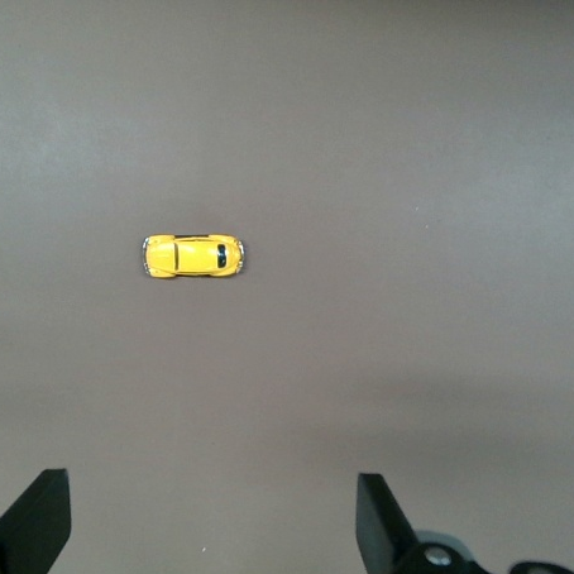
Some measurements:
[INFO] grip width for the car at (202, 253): 0.04 meters
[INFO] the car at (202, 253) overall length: 0.11 meters
